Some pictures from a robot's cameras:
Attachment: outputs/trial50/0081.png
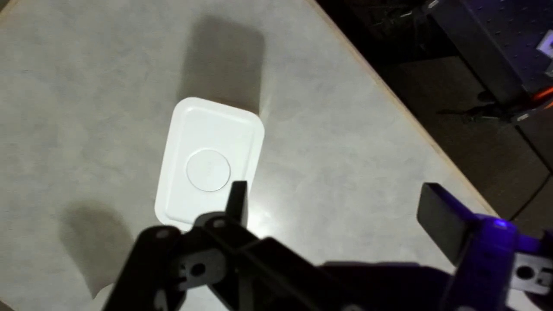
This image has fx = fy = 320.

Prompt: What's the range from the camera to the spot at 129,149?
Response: roughly 52.4 cm

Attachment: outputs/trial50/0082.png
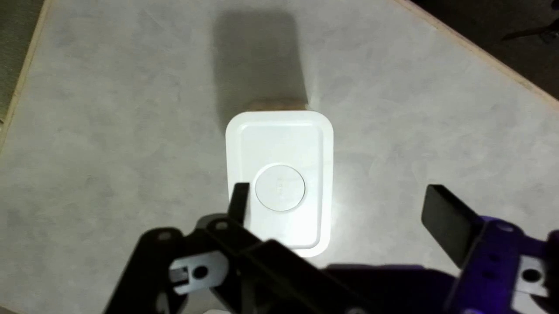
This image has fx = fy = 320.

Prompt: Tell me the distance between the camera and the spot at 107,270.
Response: roughly 55.0 cm

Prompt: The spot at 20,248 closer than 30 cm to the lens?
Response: nope

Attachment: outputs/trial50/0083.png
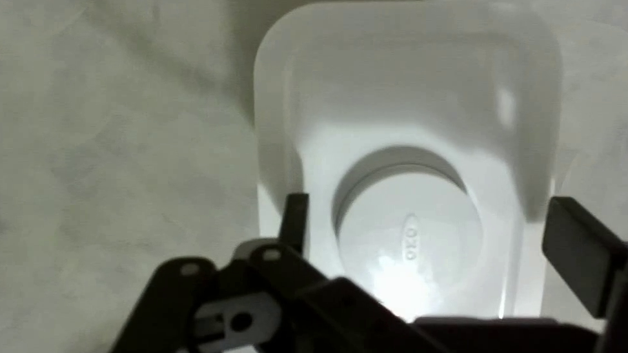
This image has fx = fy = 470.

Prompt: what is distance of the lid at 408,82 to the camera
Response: roughly 15.7 cm

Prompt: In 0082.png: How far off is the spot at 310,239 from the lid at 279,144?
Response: roughly 11.3 cm

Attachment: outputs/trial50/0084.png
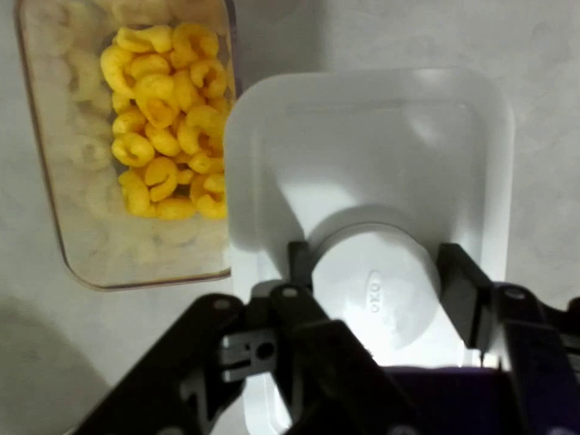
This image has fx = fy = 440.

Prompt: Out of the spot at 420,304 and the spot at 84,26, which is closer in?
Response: the spot at 420,304

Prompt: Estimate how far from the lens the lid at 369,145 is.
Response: roughly 15.8 cm

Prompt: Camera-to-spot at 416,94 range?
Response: roughly 15.4 cm

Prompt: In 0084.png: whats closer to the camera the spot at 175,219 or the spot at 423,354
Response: the spot at 423,354

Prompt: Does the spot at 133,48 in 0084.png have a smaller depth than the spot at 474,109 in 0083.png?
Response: nope

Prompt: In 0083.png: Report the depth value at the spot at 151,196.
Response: roughly 34.6 cm

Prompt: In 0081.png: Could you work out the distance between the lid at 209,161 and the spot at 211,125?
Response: roughly 4.2 cm

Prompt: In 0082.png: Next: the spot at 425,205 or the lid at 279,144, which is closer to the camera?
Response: the spot at 425,205

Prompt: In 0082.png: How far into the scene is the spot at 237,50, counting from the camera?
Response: roughly 44.4 cm

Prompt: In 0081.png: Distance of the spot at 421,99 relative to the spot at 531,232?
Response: roughly 83.5 cm

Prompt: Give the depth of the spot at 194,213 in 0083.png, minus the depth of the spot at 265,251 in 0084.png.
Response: 18.1 cm

